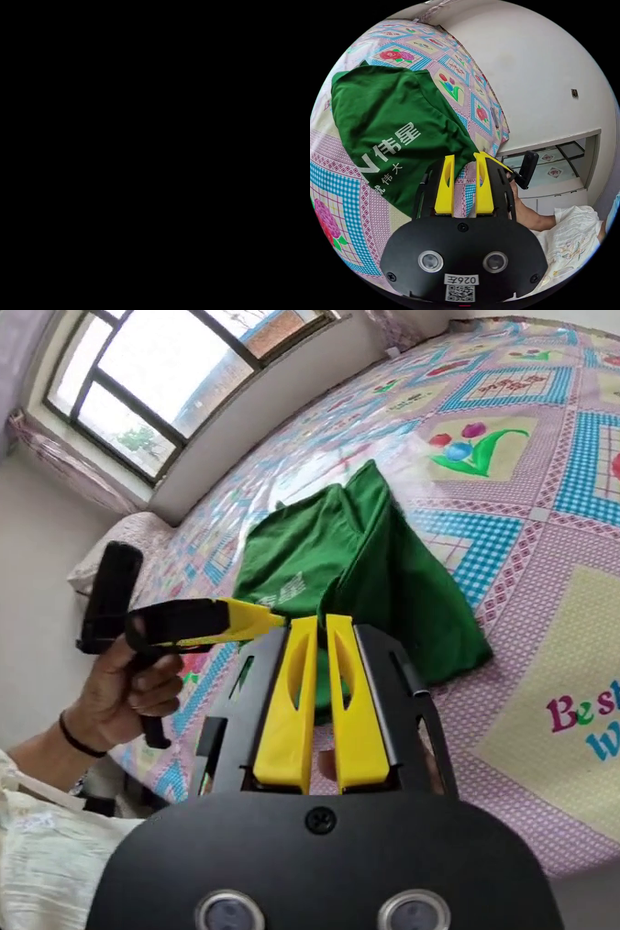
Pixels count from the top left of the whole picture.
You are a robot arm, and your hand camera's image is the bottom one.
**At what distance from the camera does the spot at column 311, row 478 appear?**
0.659 metres

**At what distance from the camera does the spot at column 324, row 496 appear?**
0.478 metres

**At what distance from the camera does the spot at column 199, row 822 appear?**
0.044 metres

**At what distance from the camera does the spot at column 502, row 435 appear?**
0.279 metres

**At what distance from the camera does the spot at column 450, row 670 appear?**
0.204 metres

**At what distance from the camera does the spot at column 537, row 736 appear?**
0.138 metres

